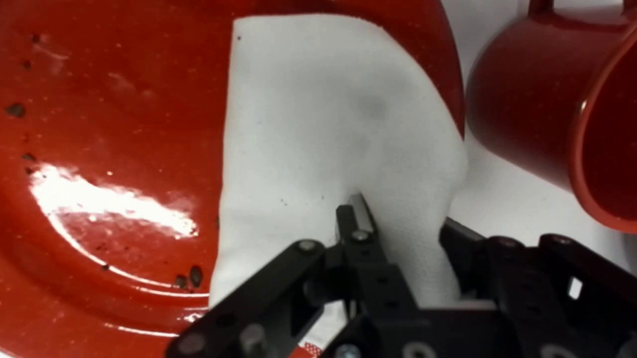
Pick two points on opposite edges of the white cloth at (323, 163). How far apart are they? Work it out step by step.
Real size ≈ 10.5 cm
Opposite edges: (223, 158), (464, 172)
Size in the image = √((464 - 223)² + (172 - 158)²) = 241 px
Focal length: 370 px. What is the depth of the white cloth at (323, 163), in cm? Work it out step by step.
Depth = focal length · real size / size in the image = 370 · 10.5 / 241 = 16.1 cm
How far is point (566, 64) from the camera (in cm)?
13.5
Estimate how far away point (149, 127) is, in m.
0.17
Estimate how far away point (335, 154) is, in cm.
16.1
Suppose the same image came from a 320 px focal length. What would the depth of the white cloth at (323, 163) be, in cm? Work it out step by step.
Depth = focal length · real size / size in the image = 320 · 10.5 / 241 = 13.9 cm
